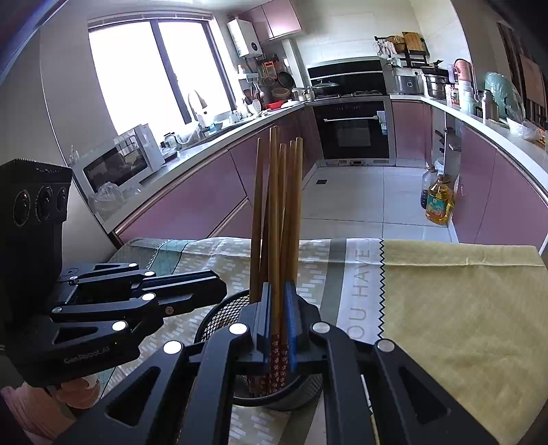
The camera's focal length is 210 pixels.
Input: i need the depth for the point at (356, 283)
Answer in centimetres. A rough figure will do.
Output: Roughly 24 cm
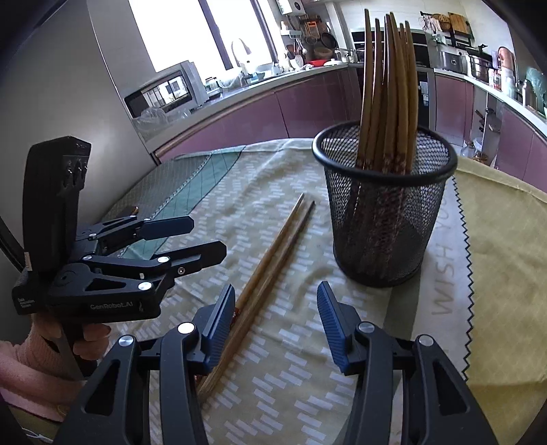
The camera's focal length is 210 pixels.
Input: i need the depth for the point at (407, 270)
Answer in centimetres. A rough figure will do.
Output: Roughly 13 cm
